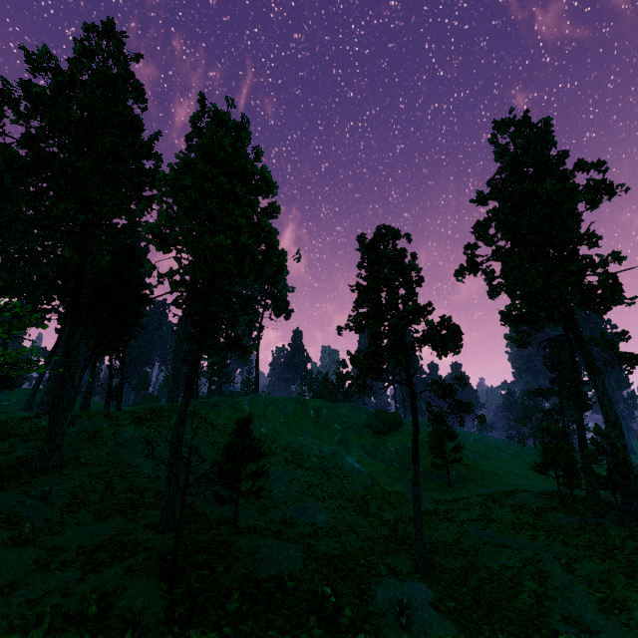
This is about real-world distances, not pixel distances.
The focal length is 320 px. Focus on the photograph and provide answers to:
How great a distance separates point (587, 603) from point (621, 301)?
77.1ft

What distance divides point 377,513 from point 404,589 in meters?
17.4

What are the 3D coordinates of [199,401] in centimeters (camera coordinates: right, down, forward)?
(-1481, 1022, 3966)

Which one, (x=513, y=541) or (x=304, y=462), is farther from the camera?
(x=304, y=462)

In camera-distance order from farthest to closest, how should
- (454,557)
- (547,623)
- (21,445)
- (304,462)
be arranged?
(304,462) > (21,445) > (454,557) > (547,623)

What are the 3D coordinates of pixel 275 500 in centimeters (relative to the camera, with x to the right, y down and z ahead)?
(-342, 1433, 2512)

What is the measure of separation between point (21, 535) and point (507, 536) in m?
26.6

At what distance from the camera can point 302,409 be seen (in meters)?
51.3

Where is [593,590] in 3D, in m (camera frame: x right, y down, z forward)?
(13.71, 13.56, 15.92)

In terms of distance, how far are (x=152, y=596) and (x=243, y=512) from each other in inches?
555

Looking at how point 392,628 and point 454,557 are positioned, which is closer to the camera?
point 392,628

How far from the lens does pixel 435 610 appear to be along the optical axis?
38.9ft

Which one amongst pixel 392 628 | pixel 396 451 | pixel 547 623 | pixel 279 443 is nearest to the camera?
pixel 392 628

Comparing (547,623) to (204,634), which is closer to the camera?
(204,634)

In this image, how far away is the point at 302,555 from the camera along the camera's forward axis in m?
13.3

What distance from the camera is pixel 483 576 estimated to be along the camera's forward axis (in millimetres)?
18141

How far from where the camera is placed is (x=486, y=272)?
3984cm

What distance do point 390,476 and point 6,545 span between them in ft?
115

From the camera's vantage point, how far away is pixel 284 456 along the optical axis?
33.7m

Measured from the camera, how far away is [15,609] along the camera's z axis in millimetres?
8727

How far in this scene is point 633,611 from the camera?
14562mm

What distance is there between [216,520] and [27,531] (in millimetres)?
9864

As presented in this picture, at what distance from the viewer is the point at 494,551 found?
20.2 meters
